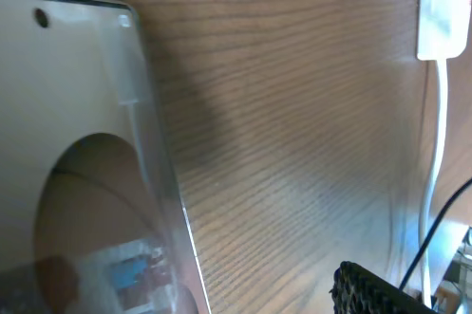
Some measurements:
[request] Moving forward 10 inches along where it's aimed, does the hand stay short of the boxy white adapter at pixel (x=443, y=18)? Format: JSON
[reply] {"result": false}
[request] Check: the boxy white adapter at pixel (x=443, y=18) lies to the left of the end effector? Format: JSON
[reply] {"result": false}
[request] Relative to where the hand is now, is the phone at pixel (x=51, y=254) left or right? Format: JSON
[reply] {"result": "left"}
